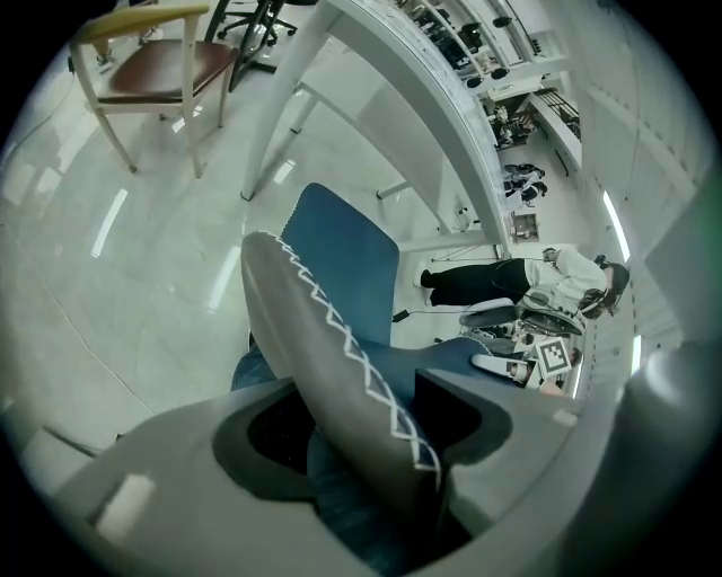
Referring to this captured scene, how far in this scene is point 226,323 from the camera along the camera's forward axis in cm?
61.2

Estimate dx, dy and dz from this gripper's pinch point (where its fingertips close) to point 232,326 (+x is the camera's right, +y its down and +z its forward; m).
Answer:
(-0.579, 0.096, 0.521)

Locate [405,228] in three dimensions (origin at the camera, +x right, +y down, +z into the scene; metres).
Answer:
(0.341, -0.523, 1.318)

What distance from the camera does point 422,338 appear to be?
1.594 meters

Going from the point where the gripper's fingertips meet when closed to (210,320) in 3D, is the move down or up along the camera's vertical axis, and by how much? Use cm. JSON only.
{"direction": "down", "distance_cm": 6.7}

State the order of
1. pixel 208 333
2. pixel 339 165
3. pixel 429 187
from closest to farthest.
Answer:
pixel 429 187 < pixel 208 333 < pixel 339 165

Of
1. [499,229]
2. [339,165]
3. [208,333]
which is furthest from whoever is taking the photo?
[339,165]

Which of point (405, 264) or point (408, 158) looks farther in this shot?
point (405, 264)

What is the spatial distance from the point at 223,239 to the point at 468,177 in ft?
2.853

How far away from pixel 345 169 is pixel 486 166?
925 millimetres

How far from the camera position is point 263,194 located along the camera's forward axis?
2.179 feet

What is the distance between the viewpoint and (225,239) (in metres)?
0.587

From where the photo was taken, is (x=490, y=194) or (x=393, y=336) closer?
(x=490, y=194)

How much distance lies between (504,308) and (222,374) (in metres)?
1.663

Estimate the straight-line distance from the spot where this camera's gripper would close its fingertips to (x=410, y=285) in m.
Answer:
1.354

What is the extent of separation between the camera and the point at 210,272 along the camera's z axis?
1.841 ft

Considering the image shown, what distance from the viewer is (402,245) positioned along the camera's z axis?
77.6 cm

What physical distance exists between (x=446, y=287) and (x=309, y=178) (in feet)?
4.065

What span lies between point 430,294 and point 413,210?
81.9 cm

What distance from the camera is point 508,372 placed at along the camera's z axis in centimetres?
23.6

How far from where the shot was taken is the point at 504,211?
1.352 feet

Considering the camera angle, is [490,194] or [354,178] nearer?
[490,194]

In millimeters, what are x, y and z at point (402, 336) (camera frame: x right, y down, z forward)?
(321, 370, 1375)

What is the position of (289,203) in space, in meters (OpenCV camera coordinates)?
(-0.367, -0.440, 0.748)

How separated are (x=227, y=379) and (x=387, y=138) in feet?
3.596

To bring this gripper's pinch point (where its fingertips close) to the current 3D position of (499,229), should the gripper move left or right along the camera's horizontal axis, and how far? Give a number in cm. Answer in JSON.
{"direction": "right", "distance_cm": 37.1}

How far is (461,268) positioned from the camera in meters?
1.223
